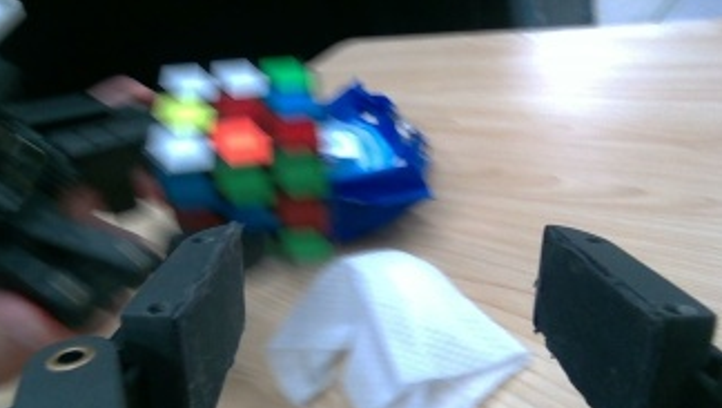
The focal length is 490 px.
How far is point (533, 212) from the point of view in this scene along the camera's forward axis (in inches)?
11.80

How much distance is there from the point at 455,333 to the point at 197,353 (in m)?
0.184

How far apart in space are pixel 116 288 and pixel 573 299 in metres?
0.155

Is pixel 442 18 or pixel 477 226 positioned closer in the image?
pixel 477 226

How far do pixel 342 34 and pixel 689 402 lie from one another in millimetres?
1517

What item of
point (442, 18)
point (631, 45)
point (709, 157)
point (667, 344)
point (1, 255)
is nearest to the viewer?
point (667, 344)

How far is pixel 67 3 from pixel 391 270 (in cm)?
90.3

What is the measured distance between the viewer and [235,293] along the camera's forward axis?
0.089m

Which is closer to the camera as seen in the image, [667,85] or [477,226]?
[477,226]

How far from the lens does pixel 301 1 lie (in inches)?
52.63

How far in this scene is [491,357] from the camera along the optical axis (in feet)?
0.744

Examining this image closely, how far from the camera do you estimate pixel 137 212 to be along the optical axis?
234mm

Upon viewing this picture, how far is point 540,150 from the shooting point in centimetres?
35.1

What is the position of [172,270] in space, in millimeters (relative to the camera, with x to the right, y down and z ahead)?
(-31, 11, 79)

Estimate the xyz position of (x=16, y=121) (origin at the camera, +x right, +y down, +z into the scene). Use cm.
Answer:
(-14.0, -3.4, 19.5)

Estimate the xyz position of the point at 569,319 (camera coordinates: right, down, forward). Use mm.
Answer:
(37, 21, 87)

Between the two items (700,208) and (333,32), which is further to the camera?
(333,32)

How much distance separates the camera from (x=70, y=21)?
0.864 metres

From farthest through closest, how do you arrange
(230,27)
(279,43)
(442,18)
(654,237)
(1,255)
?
(442,18)
(279,43)
(230,27)
(654,237)
(1,255)

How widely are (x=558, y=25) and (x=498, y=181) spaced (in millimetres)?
1714

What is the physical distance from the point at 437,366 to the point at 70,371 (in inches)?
7.49

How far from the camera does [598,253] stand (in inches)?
3.27

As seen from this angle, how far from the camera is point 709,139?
30.4cm
